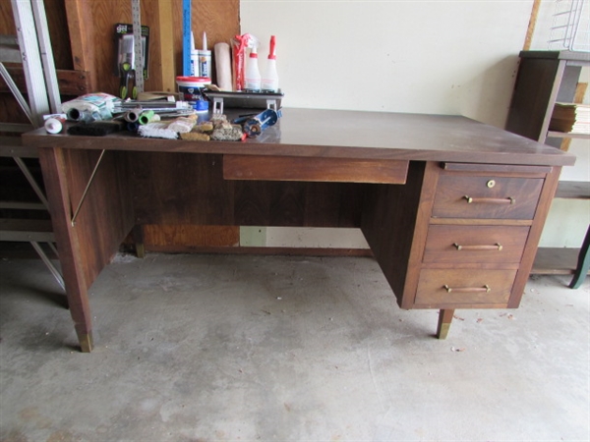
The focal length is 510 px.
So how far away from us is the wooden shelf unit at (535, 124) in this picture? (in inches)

90.0

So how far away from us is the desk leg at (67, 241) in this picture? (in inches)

69.0

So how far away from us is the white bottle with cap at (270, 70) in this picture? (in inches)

86.6

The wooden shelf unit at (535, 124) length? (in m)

1.072

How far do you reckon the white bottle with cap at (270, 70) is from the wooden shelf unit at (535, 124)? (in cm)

119.7

